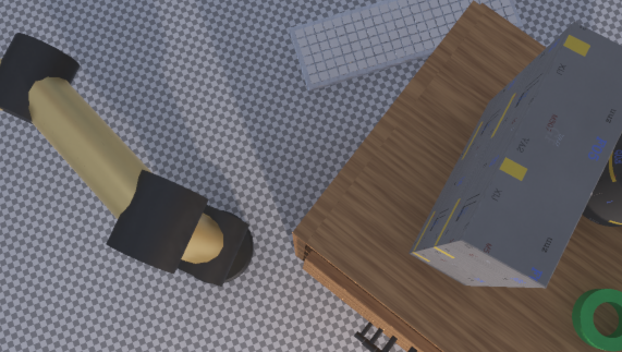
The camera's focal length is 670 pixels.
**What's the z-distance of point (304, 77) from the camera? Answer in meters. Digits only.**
1.27

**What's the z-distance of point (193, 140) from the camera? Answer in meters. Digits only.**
1.26

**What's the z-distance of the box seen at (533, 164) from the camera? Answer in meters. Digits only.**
0.44

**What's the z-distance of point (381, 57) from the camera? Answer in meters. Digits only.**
1.27

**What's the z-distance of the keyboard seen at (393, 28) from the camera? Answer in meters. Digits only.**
1.28

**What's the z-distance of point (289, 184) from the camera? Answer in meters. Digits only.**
1.25

